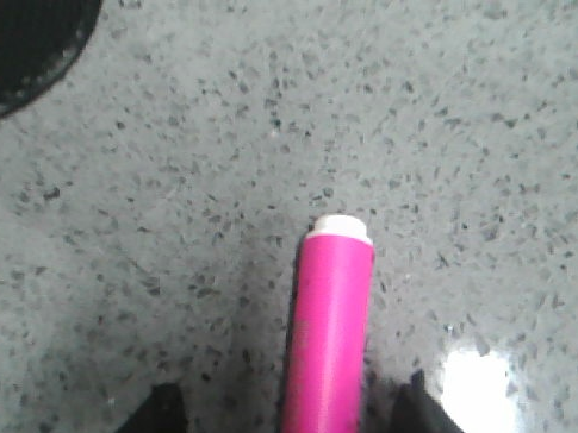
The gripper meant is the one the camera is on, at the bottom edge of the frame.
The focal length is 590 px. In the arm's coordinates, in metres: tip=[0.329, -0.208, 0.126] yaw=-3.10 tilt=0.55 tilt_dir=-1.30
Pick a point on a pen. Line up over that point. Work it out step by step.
Pen: at (325, 405)
Spot straight below the gripper: (290, 427)
Gap right in the image ≈ 0.007 m
Gap up in the image ≈ 0.005 m
Image right, in the arm's axes = (cos(yaw), sin(yaw)) = (cos(-3.10), sin(-3.10)) = (-0.999, -0.042)
Image up, in the arm's axes = (-sin(yaw), cos(yaw)) = (0.042, -0.999)
Move = gap right · image right + gap up · image up = 0.007 · (-0.999, -0.042) + 0.005 · (0.042, -0.999) = (-0.007, -0.005) m
Goal = tip + move = (0.329, -0.208) + (-0.007, -0.005) = (0.322, -0.213) m
Distance to move = √((-0.007)² + (-0.005)²) = 0.009 m
Lined up before moving (within 0.02 m)? 0.009 < 0.02, so yes
